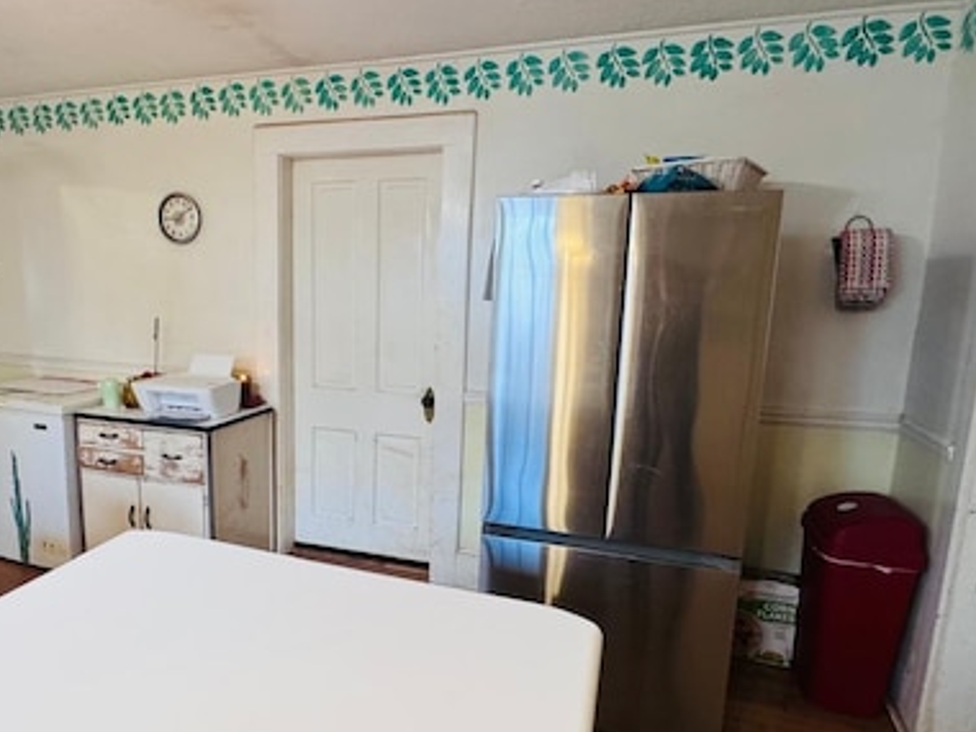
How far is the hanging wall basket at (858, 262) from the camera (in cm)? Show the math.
Endpoints: (862, 214), (862, 311)
Actual span ~ 32.5 cm
Span in the image = 311 - 214 = 97 px
Focal length ~ 670 px
Distance from the camera = focal length * actual span / span in the image = 670 * 32.5 / 97 = 224.5 cm
